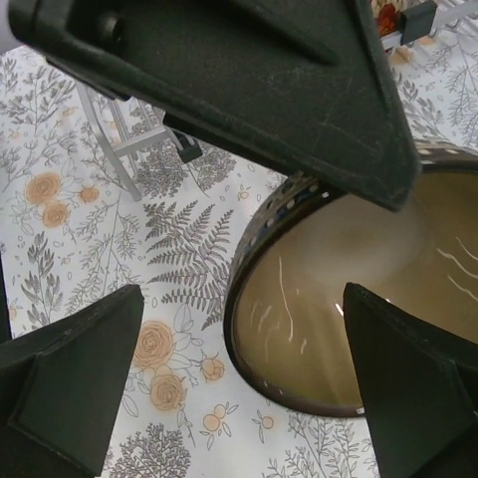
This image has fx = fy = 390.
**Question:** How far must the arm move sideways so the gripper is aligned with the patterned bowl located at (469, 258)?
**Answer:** right by 86 mm

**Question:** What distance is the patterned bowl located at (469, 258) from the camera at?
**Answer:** 147 mm

